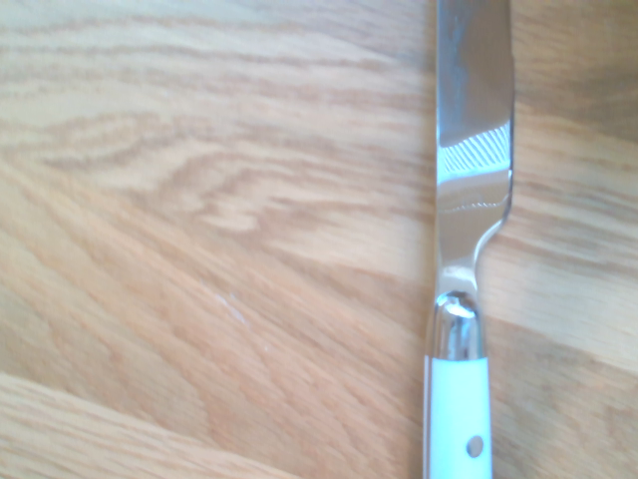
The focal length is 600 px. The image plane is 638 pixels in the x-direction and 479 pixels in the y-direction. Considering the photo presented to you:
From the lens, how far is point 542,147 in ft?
0.498

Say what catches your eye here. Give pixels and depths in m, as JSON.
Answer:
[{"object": "grey blade", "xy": [471, 120], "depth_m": 0.149}]

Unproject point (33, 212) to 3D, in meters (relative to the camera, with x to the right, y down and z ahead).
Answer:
(-0.074, -0.006, 0.158)

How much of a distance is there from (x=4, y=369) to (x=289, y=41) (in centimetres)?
11.4

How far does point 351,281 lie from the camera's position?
0.157 m

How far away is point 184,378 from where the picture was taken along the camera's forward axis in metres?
0.161

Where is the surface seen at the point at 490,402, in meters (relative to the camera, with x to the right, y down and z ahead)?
(0.044, 0.044, 0.158)

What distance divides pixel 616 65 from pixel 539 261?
0.169 ft

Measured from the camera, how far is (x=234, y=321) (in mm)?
159

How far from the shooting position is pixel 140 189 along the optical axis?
156 mm

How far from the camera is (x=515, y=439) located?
0.158m

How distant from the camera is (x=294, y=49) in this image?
15.1 centimetres

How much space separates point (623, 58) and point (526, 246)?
51 millimetres

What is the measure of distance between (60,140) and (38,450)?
0.083m

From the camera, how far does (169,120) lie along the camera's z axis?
0.506ft
